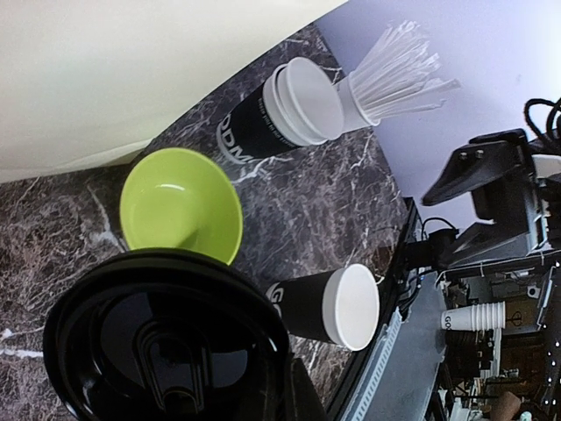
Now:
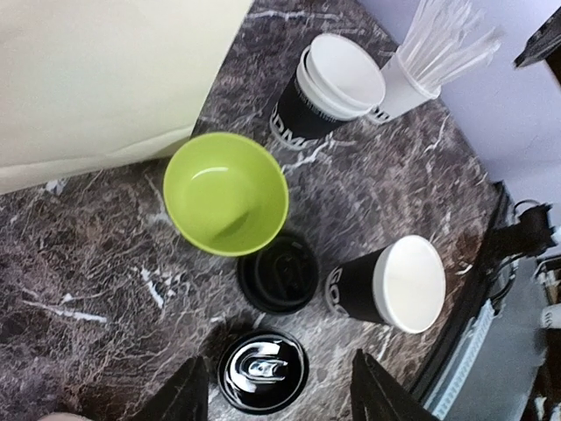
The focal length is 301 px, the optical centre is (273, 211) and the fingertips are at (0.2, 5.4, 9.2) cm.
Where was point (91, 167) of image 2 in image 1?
[30, 176]
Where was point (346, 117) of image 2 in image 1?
[305, 144]
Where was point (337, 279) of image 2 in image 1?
[278, 298]
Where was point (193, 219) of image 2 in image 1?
[143, 240]
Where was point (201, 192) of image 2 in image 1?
[152, 210]
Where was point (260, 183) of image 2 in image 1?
[213, 203]
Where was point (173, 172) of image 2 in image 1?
[129, 190]
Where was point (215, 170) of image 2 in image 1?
[168, 187]
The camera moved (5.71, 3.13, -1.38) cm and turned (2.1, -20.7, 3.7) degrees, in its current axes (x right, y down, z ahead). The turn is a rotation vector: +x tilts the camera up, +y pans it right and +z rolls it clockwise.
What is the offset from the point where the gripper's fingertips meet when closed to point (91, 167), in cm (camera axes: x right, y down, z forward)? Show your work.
Same point in image 1: (30, 176)
Lens distortion: too large to triangulate
Depth by eye ≈ 23.9 cm
Right of the camera ≈ -16.6 cm
Down from the camera ≈ -4.0 cm
Offset = (right, down, depth) − fingertips = (-16.6, -4.0, 23.9) − (0.2, 5.4, 9.2) = (-16.8, -9.4, 14.7) cm
Is that point where the fingertips would close? no
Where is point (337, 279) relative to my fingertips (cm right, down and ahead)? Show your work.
Same point in image 1: (278, 298)
Lens distortion: small
Corrected for the turn = (278, 298) rotated by (-2.1, 20.7, -3.7) degrees = (400, 313)
Disparity in x = 400 − 337 = 63 px
Pixels from centre = 400 − 273 = 127 px
Depth = (focal length × move right − pixels from centre × move ahead) / disparity = (301 × 5.71 − 127 × (-1.38)) / 63 = (1718.71 − (-175.26)) / 63 = 1893.97 / 63 = 30.1 cm
Right of the camera ≈ 6.6 cm
Down from the camera ≈ 7.0 cm
Offset = (right, down, depth) − fingertips = (6.6, 7.0, 30.1) − (0.2, 5.4, 9.2) = (6.4, 1.6, 20.9) cm
Is that point where the fingertips would close? no
